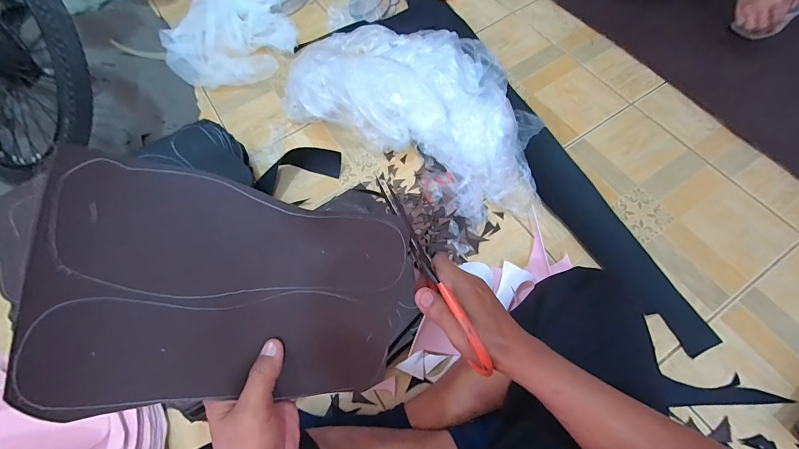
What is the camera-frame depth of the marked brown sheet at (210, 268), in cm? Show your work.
Edges: (0, 286), (415, 268)
Real size across the line of sight ≈ 34.3 cm
Apparent size = sqrt((415 - 0)^2 + (286 - 268)^2) = 415 px
Focal length ≈ 350 px
Distance from the camera = focal length * real size / apparent size = 350 * 34.3 / 415 = 28.9 cm
